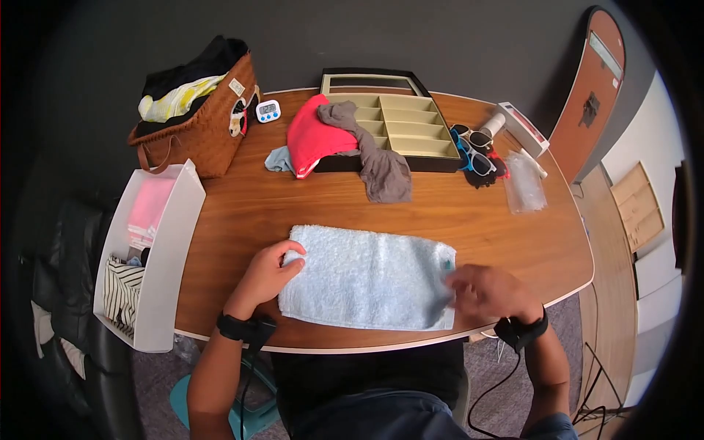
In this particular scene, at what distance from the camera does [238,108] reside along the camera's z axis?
0.443 metres

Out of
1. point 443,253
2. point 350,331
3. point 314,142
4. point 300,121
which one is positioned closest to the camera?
point 350,331

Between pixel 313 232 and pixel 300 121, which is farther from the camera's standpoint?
pixel 300 121

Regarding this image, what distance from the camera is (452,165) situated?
0.531 meters

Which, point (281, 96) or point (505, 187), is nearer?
point (505, 187)

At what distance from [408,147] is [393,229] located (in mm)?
215

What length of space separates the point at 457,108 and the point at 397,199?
392 millimetres

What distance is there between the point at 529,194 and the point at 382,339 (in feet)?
1.689

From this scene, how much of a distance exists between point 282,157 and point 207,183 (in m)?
0.200

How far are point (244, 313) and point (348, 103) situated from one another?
19.43 inches

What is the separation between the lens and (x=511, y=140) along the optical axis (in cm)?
54.7

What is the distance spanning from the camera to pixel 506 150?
53.5cm

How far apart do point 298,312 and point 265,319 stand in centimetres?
5.7

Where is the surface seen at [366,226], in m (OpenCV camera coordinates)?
(0.039, 0.015, 0.424)

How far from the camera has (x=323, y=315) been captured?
343 mm

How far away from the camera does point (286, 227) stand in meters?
0.421

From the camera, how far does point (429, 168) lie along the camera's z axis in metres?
0.547

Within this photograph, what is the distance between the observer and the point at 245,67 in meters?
0.463

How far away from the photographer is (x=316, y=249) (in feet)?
1.300

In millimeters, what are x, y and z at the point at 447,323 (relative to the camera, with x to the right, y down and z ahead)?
(178, 185, 338)

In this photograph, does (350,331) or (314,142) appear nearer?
(350,331)

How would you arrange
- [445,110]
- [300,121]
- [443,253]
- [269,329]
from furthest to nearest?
[445,110] > [300,121] > [443,253] > [269,329]

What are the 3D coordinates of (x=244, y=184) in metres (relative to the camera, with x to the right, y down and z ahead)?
(-0.226, -0.076, 0.466)
